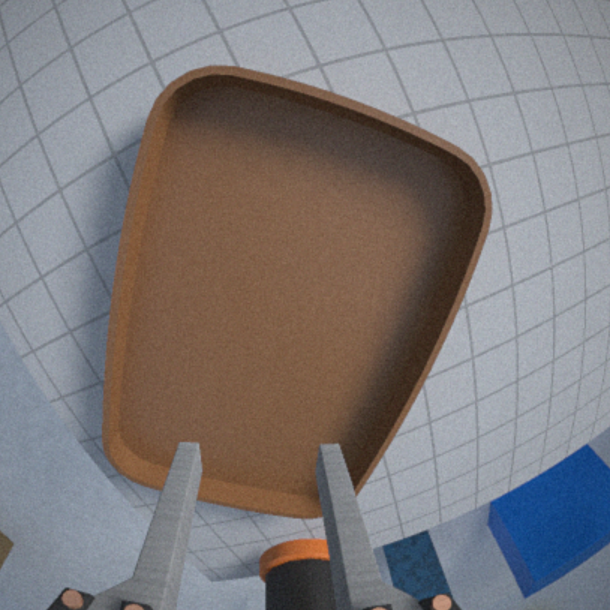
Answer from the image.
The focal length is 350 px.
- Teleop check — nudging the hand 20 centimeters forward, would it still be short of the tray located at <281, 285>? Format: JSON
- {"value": false}
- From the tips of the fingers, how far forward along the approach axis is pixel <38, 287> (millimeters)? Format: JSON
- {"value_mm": 104}
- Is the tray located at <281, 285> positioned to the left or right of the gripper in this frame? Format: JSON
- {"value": "right"}
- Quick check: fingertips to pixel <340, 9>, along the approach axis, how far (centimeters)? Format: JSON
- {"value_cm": 10.1}
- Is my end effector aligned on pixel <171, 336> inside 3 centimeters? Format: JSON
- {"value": false}
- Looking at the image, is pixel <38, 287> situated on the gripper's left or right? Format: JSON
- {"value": "left"}
